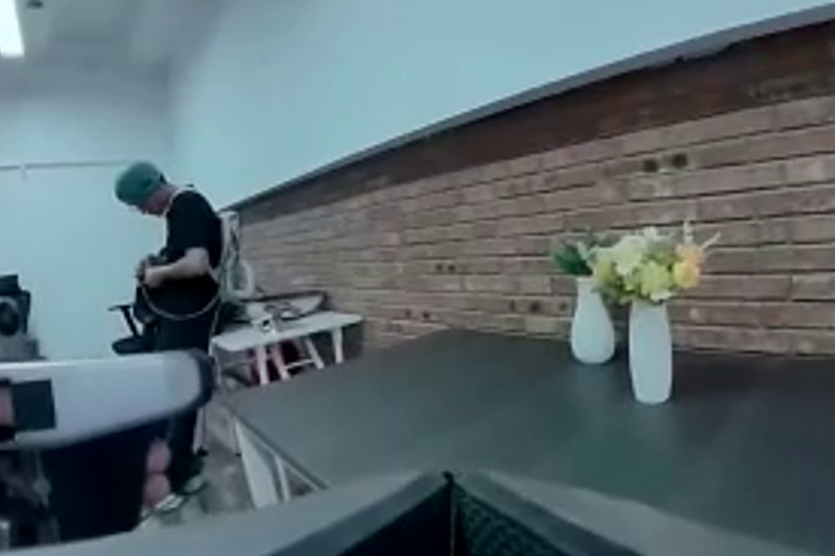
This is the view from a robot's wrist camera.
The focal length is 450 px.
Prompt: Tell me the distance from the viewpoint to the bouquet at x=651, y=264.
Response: 0.715 meters

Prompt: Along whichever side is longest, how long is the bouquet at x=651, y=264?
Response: 0.184 meters

